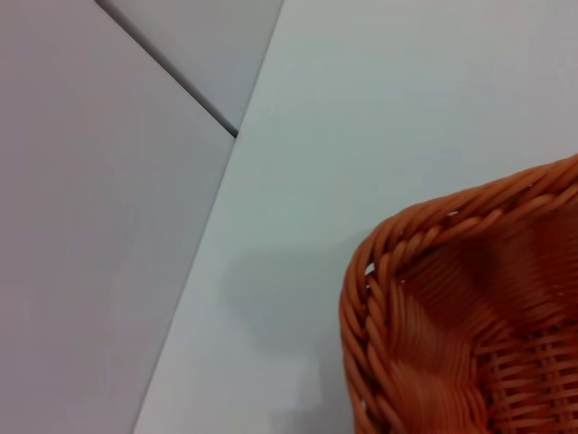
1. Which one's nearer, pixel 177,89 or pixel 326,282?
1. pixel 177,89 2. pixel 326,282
1
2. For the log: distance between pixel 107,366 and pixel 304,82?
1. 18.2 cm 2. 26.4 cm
1
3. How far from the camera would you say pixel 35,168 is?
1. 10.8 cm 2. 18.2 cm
2
